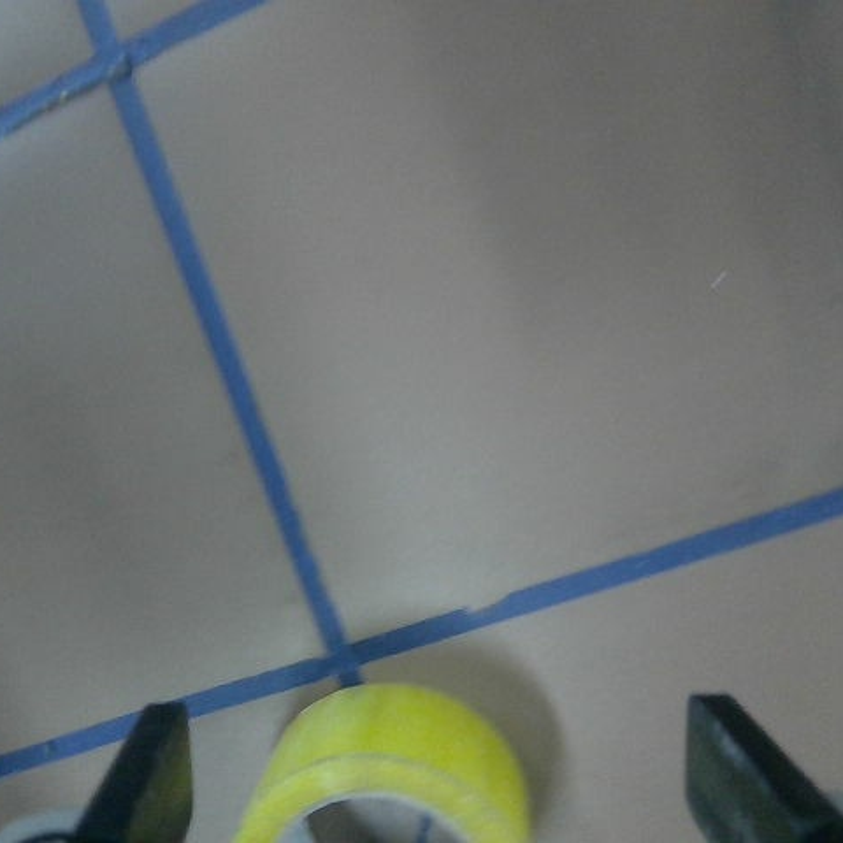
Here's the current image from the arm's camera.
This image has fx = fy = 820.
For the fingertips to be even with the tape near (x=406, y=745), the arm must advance one hundred twenty-two millimetres.
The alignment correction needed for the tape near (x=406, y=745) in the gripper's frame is zero millimetres left and seventy-one millimetres down.
